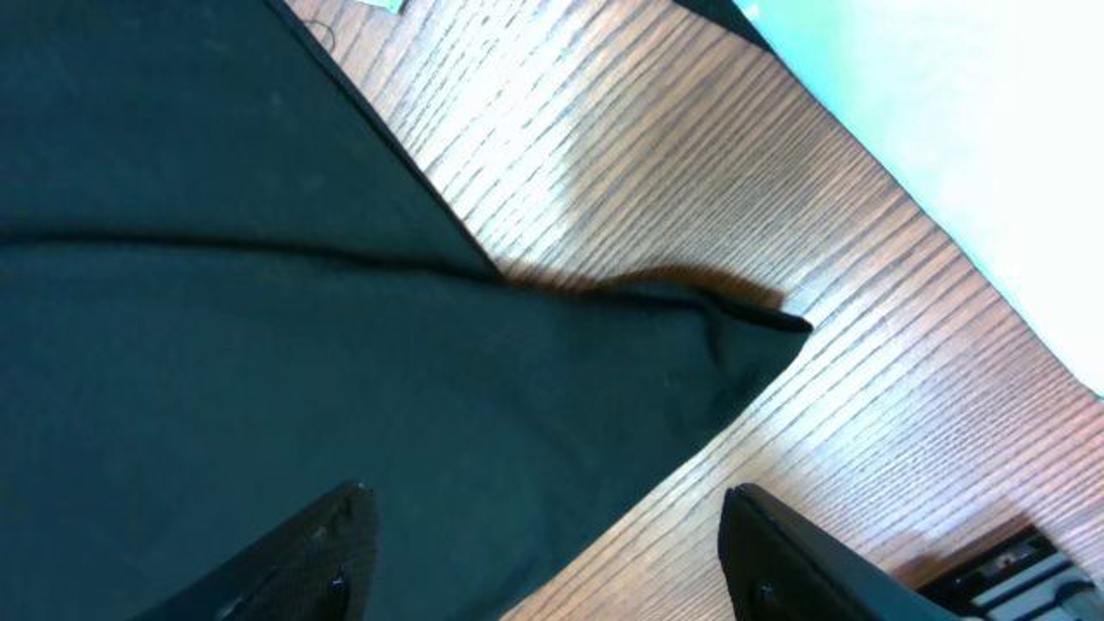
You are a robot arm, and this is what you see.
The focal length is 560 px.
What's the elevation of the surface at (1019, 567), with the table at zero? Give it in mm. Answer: About 16 mm.
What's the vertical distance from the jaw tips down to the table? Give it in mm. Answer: About 184 mm.
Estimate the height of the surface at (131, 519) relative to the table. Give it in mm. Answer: About 0 mm.
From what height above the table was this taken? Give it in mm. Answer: About 259 mm.
